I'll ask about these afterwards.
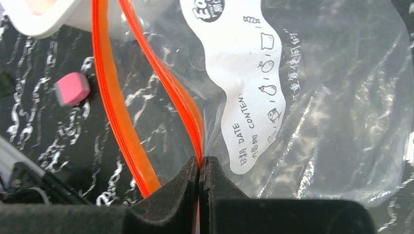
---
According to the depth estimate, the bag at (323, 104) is 0.30 meters from the camera.
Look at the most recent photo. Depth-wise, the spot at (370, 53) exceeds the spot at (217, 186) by 0.18 meters.
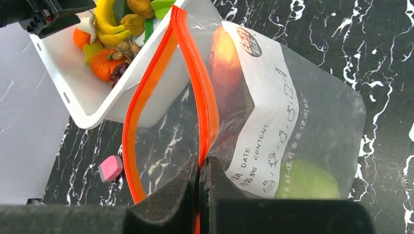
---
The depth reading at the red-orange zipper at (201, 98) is 0.14 meters.
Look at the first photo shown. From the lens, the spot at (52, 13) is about 0.26 meters away.
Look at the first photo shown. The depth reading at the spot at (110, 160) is 0.42 meters.
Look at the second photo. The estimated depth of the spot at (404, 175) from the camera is 0.30 meters.
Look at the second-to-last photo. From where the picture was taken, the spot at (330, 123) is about 0.29 meters away.
